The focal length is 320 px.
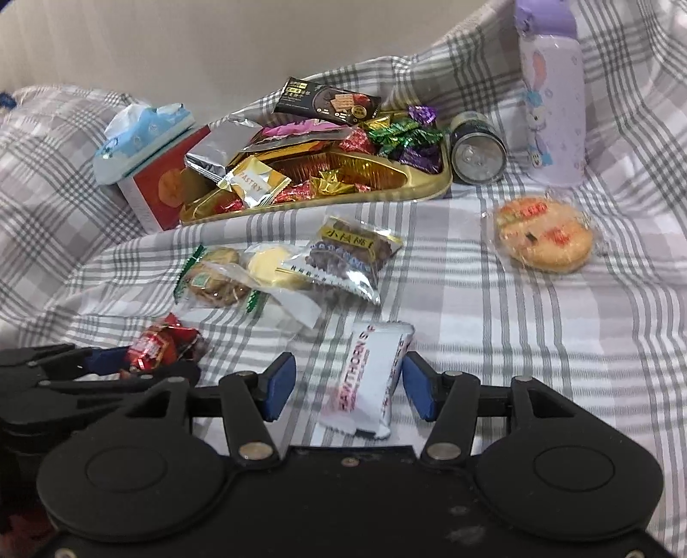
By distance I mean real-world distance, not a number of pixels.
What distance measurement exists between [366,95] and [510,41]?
0.649 ft

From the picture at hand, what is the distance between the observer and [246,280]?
7.89 inches

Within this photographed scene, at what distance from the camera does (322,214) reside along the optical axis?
0.844 feet

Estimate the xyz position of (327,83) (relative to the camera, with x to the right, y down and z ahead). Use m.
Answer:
(-0.034, -0.274, 0.377)

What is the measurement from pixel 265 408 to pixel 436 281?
14.4cm

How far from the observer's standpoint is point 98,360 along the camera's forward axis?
16.2cm

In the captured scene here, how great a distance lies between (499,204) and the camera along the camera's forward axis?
234mm

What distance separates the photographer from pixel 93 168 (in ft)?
1.030

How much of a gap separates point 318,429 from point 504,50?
414mm

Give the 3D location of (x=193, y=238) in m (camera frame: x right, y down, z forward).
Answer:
(-0.158, -0.045, 0.288)

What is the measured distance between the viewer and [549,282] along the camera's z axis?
0.574 feet

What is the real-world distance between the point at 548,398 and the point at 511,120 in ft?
1.123

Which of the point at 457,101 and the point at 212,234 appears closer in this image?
the point at 212,234

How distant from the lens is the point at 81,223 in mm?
310

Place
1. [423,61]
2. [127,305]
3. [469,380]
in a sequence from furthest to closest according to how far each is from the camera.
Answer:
[423,61] → [127,305] → [469,380]

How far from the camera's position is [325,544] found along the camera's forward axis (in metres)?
0.035

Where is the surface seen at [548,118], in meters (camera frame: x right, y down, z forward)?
(0.179, -0.151, 0.224)

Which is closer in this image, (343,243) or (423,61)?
(343,243)

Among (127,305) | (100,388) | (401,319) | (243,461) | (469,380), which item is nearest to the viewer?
(243,461)

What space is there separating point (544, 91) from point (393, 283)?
0.738 ft

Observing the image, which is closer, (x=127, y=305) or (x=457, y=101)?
(x=127, y=305)

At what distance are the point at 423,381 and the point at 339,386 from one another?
0.221 ft

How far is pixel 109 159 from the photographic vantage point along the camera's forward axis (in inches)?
11.24
